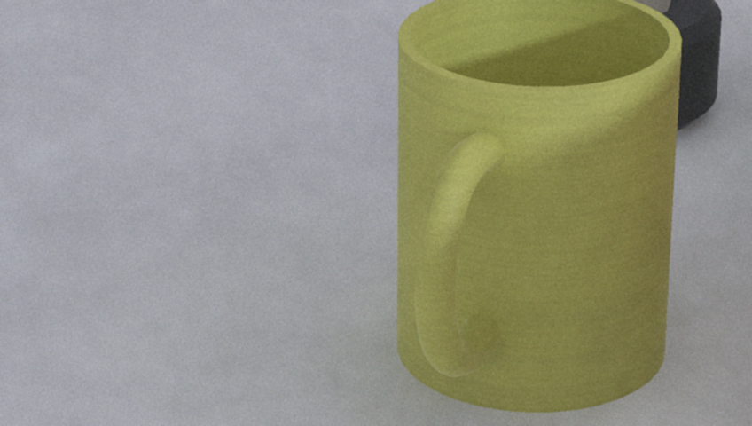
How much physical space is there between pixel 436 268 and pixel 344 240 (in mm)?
144

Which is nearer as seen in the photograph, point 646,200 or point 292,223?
point 646,200

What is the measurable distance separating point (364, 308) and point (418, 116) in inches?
3.41

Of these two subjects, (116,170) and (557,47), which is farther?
(116,170)

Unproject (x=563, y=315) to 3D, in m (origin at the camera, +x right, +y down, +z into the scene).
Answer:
(0.048, 0.026, 0.672)

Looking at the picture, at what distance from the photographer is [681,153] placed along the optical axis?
82.9 cm

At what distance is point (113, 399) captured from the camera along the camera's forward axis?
69.0 cm

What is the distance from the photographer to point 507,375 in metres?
0.680

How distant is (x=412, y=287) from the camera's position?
69.0 centimetres

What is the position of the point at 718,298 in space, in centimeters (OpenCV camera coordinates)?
(9.6, 2.4, 74.1)

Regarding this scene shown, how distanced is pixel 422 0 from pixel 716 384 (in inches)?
11.36

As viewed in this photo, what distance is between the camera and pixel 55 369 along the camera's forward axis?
70.4cm

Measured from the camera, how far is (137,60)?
89.7 centimetres

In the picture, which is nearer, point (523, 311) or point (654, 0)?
point (523, 311)

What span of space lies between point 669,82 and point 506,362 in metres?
0.083

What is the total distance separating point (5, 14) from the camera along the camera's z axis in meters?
0.936

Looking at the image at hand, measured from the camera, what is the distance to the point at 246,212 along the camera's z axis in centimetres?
79.1
